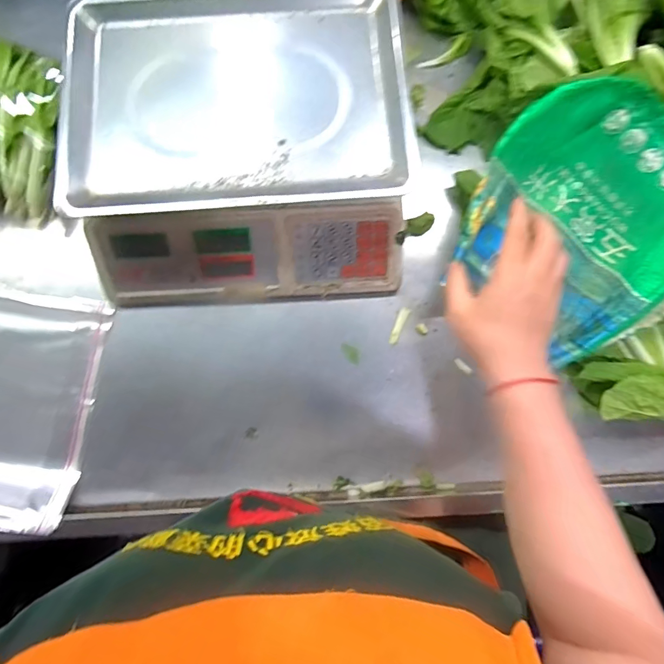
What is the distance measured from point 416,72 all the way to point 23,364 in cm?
58.4

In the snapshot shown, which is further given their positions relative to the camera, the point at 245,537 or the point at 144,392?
the point at 144,392

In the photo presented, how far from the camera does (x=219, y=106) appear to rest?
0.432 metres

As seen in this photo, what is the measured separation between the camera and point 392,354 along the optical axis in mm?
487

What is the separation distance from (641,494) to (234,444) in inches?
16.64

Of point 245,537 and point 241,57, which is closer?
point 245,537

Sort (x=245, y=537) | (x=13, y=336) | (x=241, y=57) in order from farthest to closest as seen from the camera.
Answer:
(x=13, y=336) → (x=241, y=57) → (x=245, y=537)

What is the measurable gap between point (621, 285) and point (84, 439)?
23.44 inches

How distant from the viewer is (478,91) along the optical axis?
524 millimetres

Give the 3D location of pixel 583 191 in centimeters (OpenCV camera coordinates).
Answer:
(27.2, -15.3, 46.3)

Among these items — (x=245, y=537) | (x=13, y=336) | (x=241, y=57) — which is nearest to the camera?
(x=245, y=537)

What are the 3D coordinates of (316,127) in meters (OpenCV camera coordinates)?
(-0.016, -0.206, 0.422)

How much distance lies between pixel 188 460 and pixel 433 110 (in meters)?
0.508

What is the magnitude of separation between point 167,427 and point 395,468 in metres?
0.249

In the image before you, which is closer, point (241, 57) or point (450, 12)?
point (241, 57)

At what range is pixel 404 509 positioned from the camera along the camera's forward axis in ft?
1.488

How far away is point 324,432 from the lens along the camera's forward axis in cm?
47.5

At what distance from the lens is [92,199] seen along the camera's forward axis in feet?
1.284

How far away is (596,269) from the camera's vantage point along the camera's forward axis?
0.463 m

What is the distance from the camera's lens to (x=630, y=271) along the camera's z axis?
1.525ft

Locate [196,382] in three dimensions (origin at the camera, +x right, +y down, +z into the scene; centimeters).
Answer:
(-15.1, 5.4, 47.7)

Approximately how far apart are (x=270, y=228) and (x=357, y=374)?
186 millimetres

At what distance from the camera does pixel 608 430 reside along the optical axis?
0.478 metres
